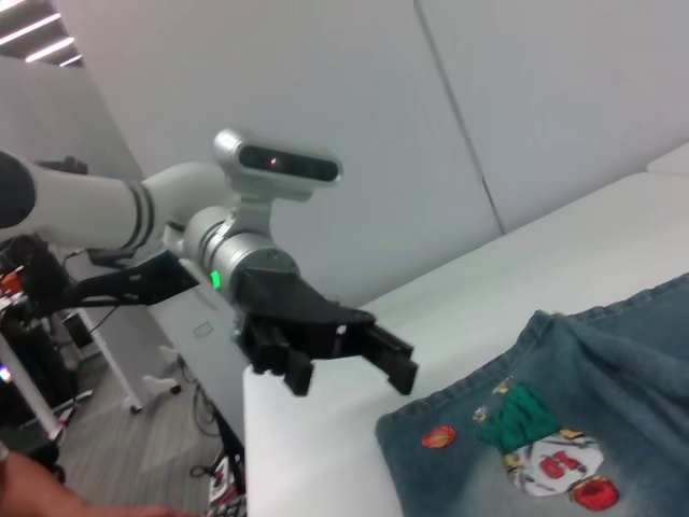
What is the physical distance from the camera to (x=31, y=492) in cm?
74.6

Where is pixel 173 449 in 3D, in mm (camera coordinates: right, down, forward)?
(-606, 644, 2237)

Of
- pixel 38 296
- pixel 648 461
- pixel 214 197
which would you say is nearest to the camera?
pixel 648 461

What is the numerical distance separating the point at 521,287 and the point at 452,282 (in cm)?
11.9

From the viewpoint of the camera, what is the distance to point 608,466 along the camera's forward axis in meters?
0.387

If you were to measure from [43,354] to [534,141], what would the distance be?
303.1 centimetres

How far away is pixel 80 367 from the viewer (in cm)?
387.4

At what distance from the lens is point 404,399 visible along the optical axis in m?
0.576

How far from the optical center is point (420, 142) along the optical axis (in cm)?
82.9

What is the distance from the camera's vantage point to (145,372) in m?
2.800

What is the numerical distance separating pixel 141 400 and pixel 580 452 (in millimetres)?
2562

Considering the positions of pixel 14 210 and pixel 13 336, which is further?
pixel 13 336

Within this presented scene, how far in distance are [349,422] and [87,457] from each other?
7.570 feet

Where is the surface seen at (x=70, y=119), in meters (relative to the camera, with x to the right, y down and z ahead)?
(-1.103, -0.555, 2.582)

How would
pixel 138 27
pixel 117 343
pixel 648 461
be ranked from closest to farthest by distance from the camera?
1. pixel 648 461
2. pixel 138 27
3. pixel 117 343

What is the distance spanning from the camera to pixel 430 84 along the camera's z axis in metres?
0.809

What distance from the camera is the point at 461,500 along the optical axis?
0.415 metres

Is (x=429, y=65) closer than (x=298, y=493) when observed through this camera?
No

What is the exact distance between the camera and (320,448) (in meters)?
0.563

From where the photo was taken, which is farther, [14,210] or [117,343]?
[117,343]

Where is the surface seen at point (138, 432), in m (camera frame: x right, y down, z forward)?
(-0.826, 0.665, 2.544)

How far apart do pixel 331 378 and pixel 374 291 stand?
0.212 m

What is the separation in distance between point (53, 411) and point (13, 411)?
18.0cm
